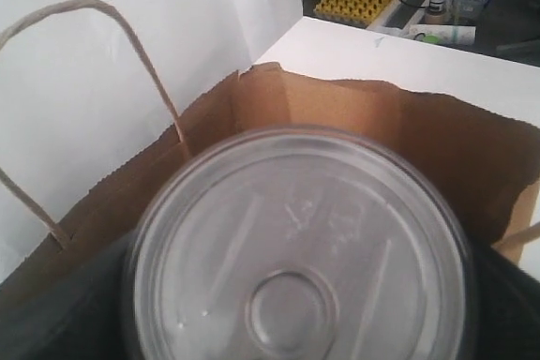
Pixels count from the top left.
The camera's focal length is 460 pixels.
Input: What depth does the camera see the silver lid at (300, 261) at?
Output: 9.4cm.
